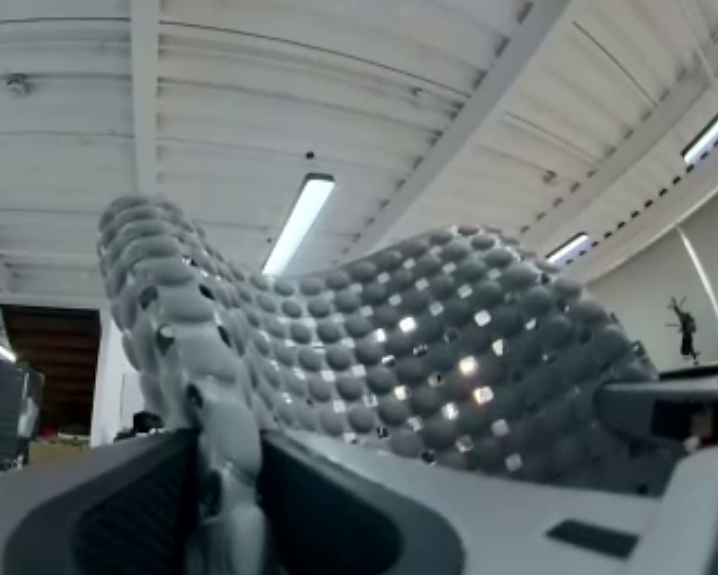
Q: Tell me how far into the scene the surface at (152, 140) sits, measured from the camera. (in m)
A: 1.53m
Q: From where this photo was taken, how far away is the surface at (345, 63) (m)?
A: 1.62m
Q: Estimate how far from the lens the surface at (361, 89) is. (in m)
A: 1.81m
Q: Checking: how far is the surface at (72, 265) from my camera right now (m)?
A: 2.49m
Q: need distance the surface at (72, 265) to the surface at (396, 167)
(in m)
A: 3.15m
Q: Along the viewing direction, how far away is the surface at (427, 134) (m)?
A: 2.26m
Q: Let me know the depth of the surface at (396, 167). (in m)
A: 2.50m
Q: Can you tell how far the surface at (216, 194) is from the camera (m)?
A: 2.24m
